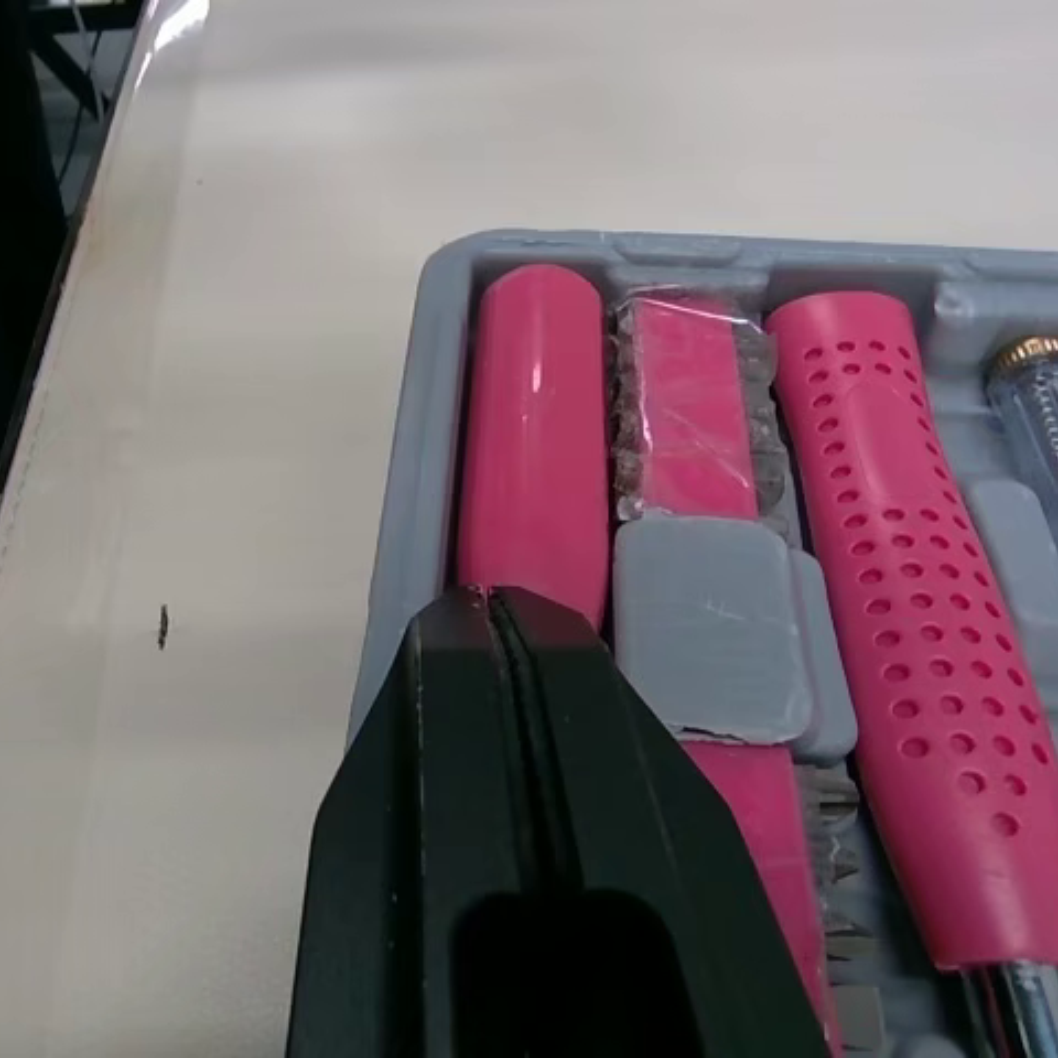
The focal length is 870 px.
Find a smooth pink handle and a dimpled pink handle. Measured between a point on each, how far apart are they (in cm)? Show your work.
Smooth pink handle: at (530, 441), depth: about 12.0 cm
Dimpled pink handle: at (889, 640), depth: about 10.7 cm
Gap across the image: about 5.0 cm
Depth gap = 12.0 - 10.7 = 1.3 cm
Distance = sqrt(gap across the image^2 + depth gap^2) = sqrt(5.0^2 + 1.3^2) = 5.2 cm
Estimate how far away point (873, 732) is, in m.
0.10
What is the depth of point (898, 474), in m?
0.11
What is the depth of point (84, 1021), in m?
0.10
